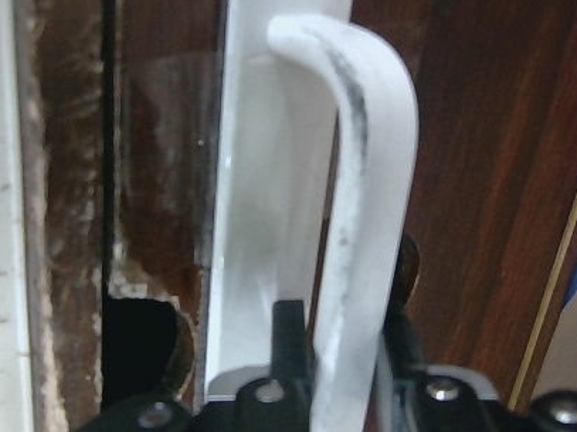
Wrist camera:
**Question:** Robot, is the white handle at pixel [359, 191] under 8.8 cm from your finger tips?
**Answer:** yes

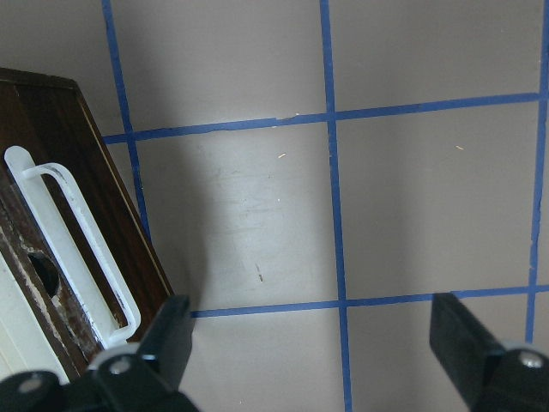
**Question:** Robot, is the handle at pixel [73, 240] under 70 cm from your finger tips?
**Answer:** yes

